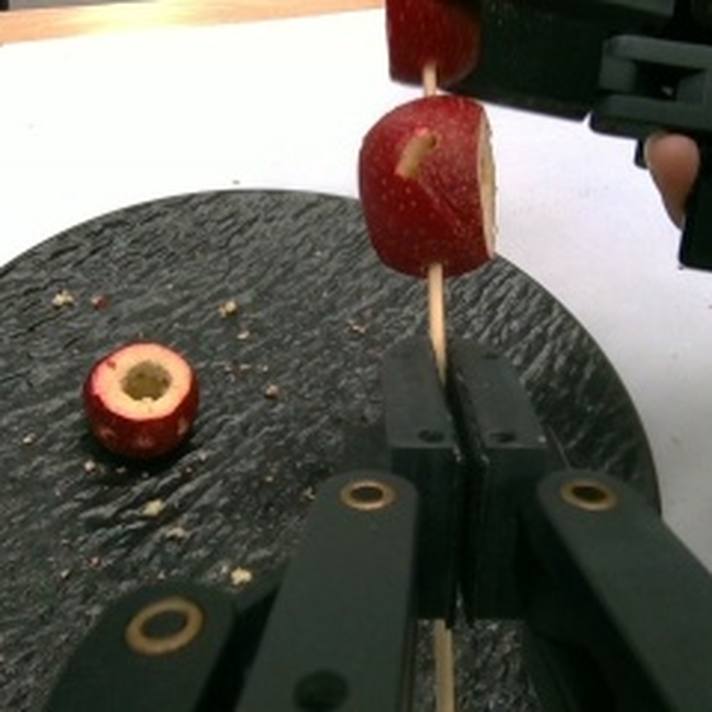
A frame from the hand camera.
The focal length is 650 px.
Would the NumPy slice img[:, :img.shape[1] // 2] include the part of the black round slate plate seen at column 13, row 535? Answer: Yes.
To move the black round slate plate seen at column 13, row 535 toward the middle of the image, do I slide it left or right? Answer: Right.
